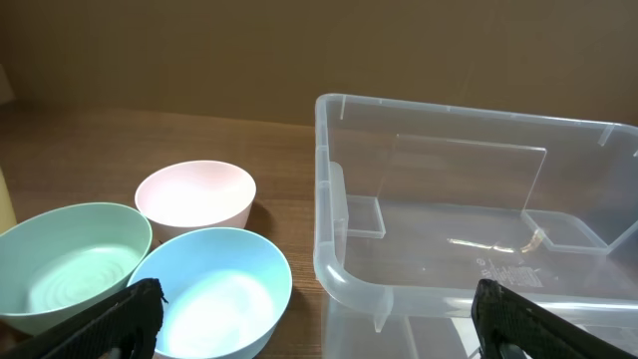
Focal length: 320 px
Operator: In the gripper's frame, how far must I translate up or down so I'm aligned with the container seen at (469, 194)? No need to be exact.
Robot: Down by 0.13 m
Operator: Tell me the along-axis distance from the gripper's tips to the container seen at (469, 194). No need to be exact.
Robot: 0.30 m
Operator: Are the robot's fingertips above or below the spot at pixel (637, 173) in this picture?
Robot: Below
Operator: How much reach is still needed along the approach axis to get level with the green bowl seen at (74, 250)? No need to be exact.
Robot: 0.17 m
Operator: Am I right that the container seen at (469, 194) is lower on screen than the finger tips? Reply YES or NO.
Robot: NO
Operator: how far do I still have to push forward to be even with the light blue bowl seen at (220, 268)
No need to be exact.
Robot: 0.16 m
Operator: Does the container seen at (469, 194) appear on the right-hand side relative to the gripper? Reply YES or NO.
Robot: YES
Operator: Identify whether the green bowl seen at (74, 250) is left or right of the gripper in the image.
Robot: Left
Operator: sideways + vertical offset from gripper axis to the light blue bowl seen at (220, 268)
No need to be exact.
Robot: Left by 0.09 m, then down by 0.13 m
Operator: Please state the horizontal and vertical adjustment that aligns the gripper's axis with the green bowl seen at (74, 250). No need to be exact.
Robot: Left by 0.23 m, then down by 0.12 m
